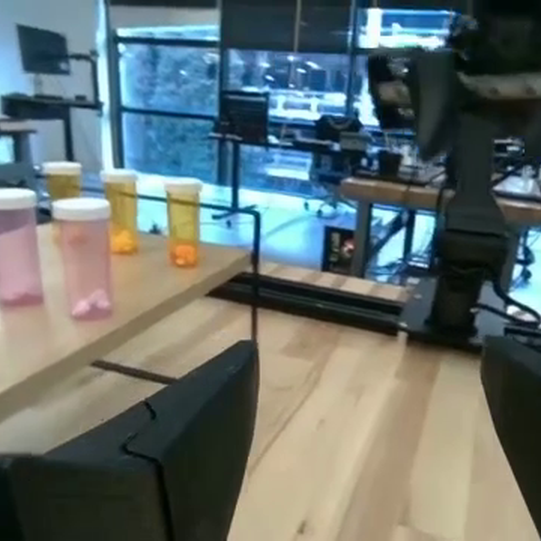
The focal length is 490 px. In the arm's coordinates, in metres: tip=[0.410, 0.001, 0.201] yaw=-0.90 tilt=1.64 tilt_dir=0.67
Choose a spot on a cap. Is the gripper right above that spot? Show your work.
Cap: pixel (81, 209)
Where the gripper would land: below the image
Offset right in the image ≈ -0.139 m
Offset up in the image ≈ 0.155 m
Image right, in the arm's axes = (cos(yaw), sin(yaw)) = (cos(-0.90), sin(-0.90)) = (0.622, -0.783)
Image up, in the arm's axes = (-sin(yaw), cos(yaw)) = (0.783, 0.622)
Move = offset right * image right + offset up * image up = -0.139 * (0.622, -0.783) + 0.155 * (0.783, 0.622) = (0.035, 0.205) m
New position = tip + move = (0.410, 0.001) + (0.035, 0.205) = (0.445, 0.206) m
Length of the move = sqrt(0.035^2 + 0.205^2) = 0.208 m
Lined up (within 0.02 m)? 0.208 >= 0.02, so no
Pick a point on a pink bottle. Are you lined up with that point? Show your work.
Pink bottle: pixel (8, 203)
Where the gripper would land: below the image
Offset right in the image ≈ -0.175 m
Offset up in the image ≈ 0.151 m
Image right, in the arm's axes = (cos(yaw), sin(yaw)) = (cos(-0.90), sin(-0.90)) = (0.622, -0.783)
Image up, in the arm's axes = (-sin(yaw), cos(yaw)) = (0.783, 0.622)
Move = offset right * image right + offset up * image up = -0.175 * (0.622, -0.783) + 0.151 * (0.783, 0.622) = (0.009, 0.231) m
New position = tip + move = (0.410, 0.001) + (0.009, 0.231) = (0.419, 0.232) m
Length of the move = sqrt(0.009^2 + 0.231^2) = 0.231 m
Lined up (within 0.02 m)? 0.231 >= 0.02, so no
